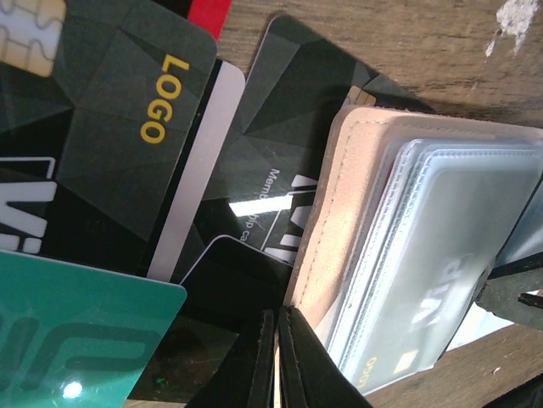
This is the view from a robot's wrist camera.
The spot at (x=355, y=395) and the spot at (x=411, y=257): which of them is farther from the lens?
=> Looks like the spot at (x=411, y=257).
How far from the camera would you say the spot at (x=377, y=28) is?
=> About 69 mm.
How far does the spot at (x=355, y=395) sit from the spot at (x=17, y=287)?
=> approx 63 mm
